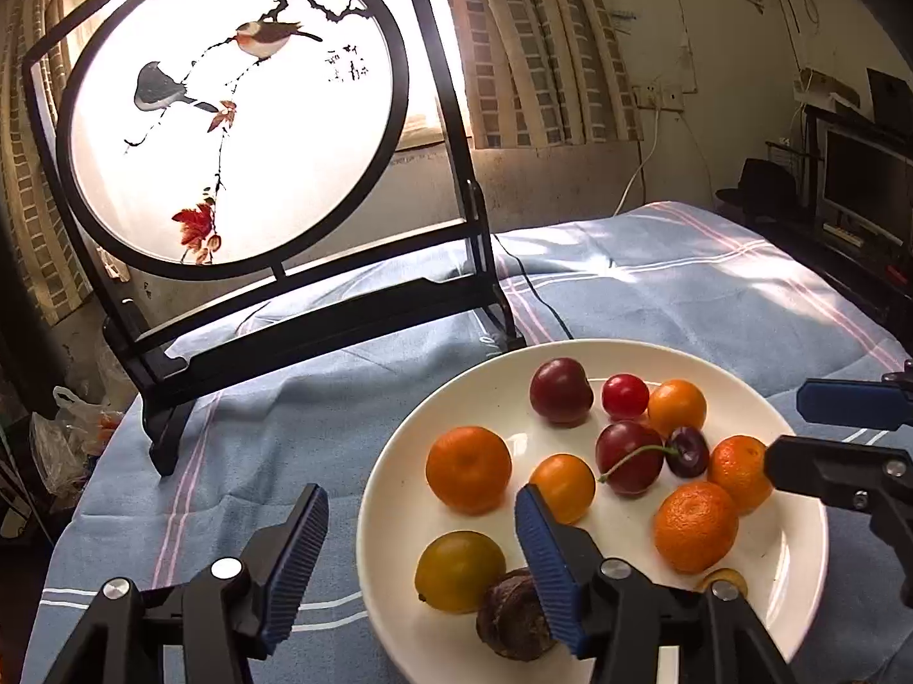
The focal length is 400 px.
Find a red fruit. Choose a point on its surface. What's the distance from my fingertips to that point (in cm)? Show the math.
Where the fingertips would meet: pixel (419, 497), depth ≈ 13.1 cm
Red fruit: pixel (559, 388), depth ≈ 23.1 cm
Forward = object depth − fingertip depth = 23.1 − 13.1 = 10.0 cm
Right of the fingertips ≈ 8.5 cm
Down from the fingertips ≈ -3.9 cm
Straight-line distance = √(forward² + right² + down²) = √(10.0² + 8.5² + (-3.9)²) = 13.7 cm
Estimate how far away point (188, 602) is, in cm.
6.2
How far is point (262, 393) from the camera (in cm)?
35.9
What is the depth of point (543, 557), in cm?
9.2
